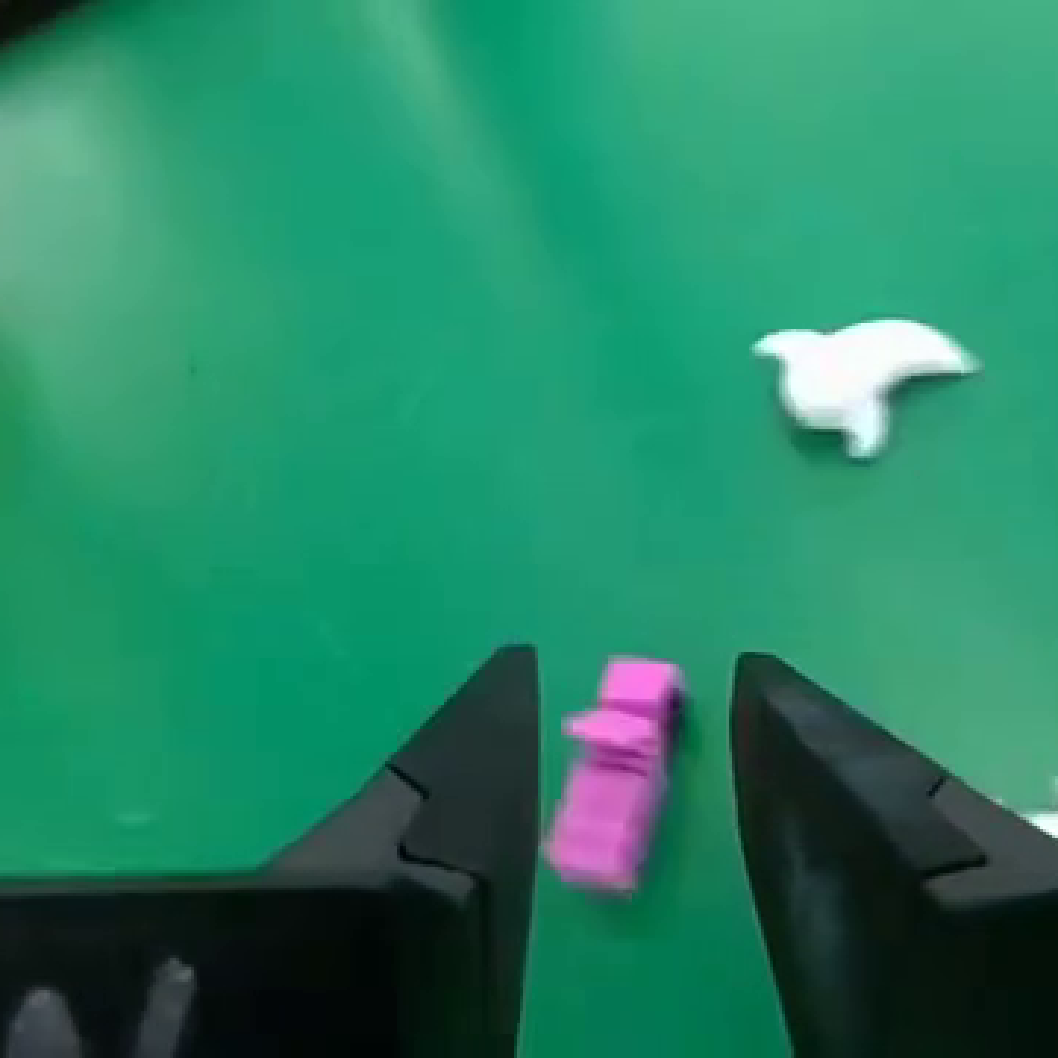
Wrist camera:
The purple trinket: how wide? Measure in cm.
1.4 centimetres.
What's the real length of the purple trinket, longest dimension? Measure in cm.
3.4 centimetres.
Looking at this photo, what's the depth of the purple trinket? Measure in cm.
13.8 centimetres.
